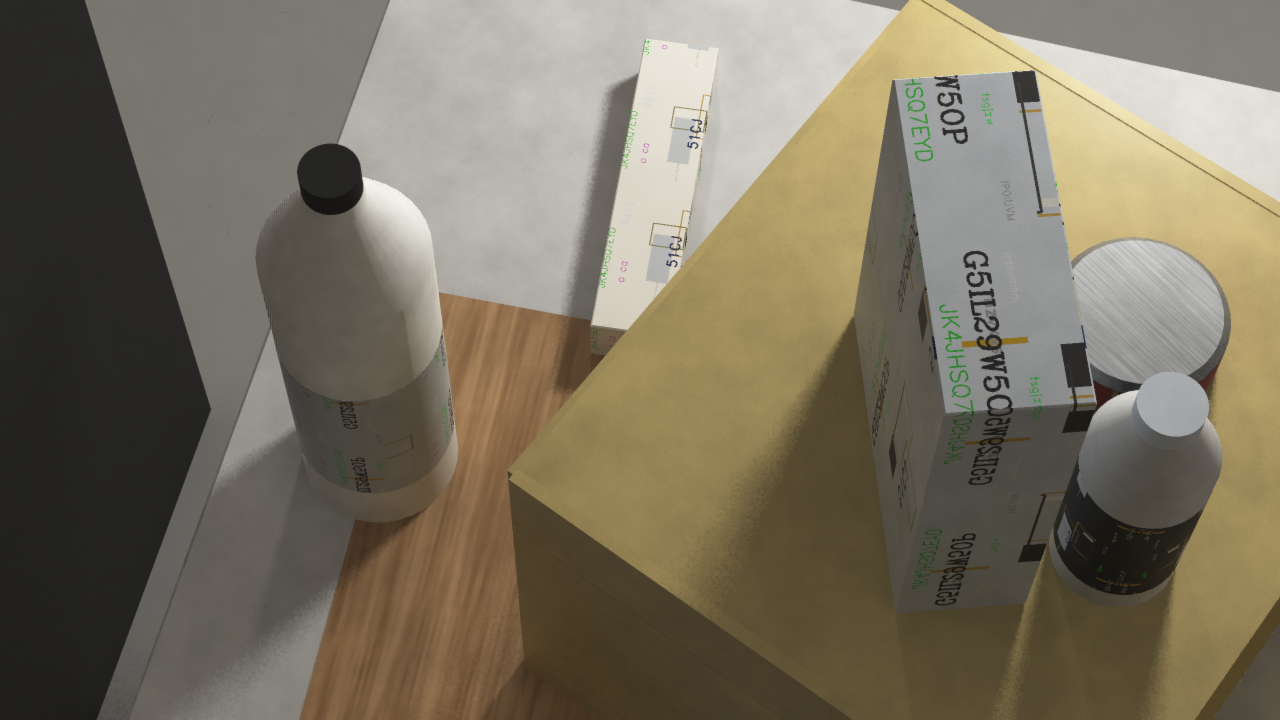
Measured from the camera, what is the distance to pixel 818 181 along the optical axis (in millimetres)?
1329

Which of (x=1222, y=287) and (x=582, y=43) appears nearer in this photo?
(x=1222, y=287)

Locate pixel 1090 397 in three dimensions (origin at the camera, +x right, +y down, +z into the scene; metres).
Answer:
(0.176, 0.015, 1.042)

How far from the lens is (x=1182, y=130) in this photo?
1.64 meters

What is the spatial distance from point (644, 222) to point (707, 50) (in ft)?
0.41

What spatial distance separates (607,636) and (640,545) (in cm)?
11.3

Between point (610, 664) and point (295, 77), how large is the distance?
1.45m

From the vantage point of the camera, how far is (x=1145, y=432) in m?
1.11

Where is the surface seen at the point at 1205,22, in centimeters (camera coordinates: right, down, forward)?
(58.2, -34.8, 274.7)

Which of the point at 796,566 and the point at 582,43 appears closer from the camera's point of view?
the point at 796,566

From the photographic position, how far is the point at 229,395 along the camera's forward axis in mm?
2544

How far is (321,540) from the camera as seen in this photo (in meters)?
1.51

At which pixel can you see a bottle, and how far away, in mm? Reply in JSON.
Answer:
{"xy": [359, 339], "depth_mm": 1316}

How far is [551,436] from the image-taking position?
1263 millimetres

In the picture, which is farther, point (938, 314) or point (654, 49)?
point (654, 49)

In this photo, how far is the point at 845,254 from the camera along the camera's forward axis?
4.297 feet

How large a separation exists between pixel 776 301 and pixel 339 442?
0.27 metres

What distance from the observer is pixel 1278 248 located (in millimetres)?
1313
